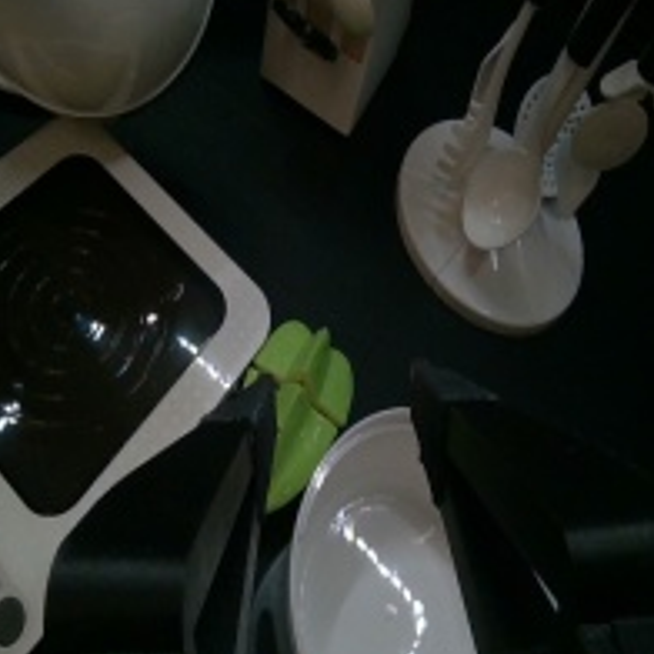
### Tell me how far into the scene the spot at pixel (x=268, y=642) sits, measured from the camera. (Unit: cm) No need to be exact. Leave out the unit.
20

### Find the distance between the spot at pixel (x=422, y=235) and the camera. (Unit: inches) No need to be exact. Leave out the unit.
13

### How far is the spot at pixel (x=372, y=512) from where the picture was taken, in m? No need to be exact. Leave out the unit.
0.26

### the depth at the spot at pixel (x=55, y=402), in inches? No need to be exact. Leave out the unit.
9

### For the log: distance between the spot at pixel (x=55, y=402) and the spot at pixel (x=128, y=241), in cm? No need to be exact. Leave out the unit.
8

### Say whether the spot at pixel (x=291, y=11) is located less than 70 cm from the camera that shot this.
yes

